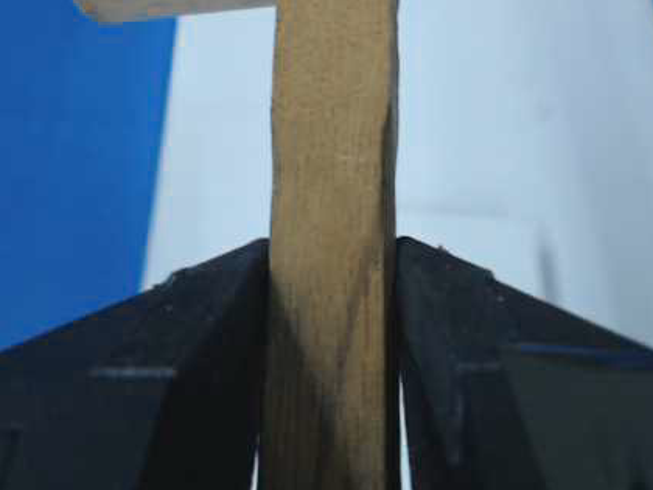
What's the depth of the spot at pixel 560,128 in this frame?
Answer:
About 16.6 in
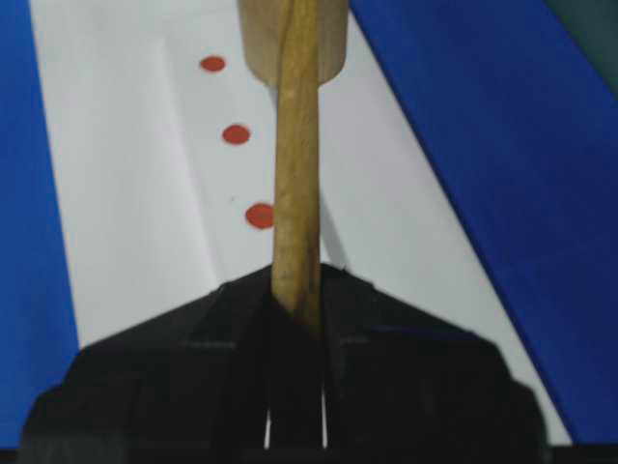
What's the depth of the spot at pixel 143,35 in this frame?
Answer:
About 17.8 in
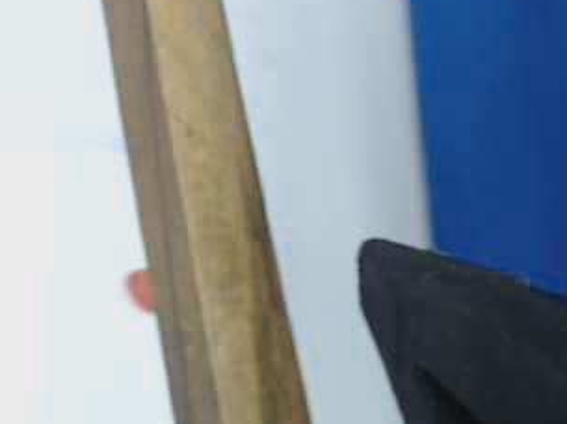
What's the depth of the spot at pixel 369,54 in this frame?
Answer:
About 18.8 in
